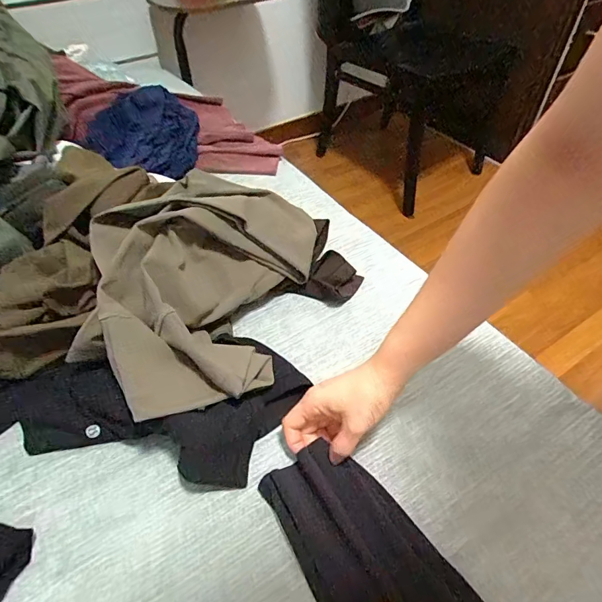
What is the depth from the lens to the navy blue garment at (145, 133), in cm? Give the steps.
Edges: (75, 142), (197, 142)
Physical size across the line of sight ≈ 22.6 cm
Size in pixels = 197 - 75 = 122 px
Focal length ≈ 420 px
Depth = focal length × physical size / size in pixels = 420 × 22.6 / 122 = 77.8 cm
